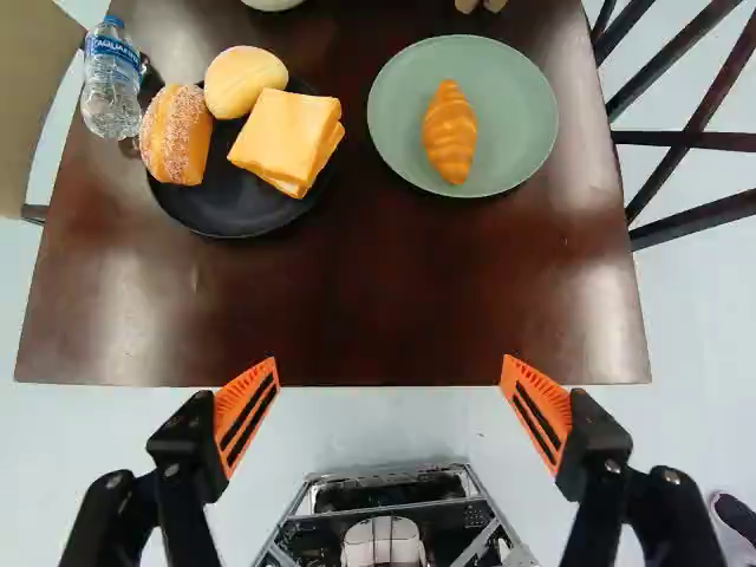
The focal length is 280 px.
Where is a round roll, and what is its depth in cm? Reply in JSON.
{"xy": [246, 79], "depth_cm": 34.6}
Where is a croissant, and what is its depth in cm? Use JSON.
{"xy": [448, 132], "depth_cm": 34.3}
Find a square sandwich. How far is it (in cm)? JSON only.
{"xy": [286, 139], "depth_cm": 33.8}
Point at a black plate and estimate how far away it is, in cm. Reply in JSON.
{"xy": [236, 216], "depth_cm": 36.6}
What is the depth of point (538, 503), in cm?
94.8
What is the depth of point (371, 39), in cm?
42.0
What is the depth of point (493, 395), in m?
1.008
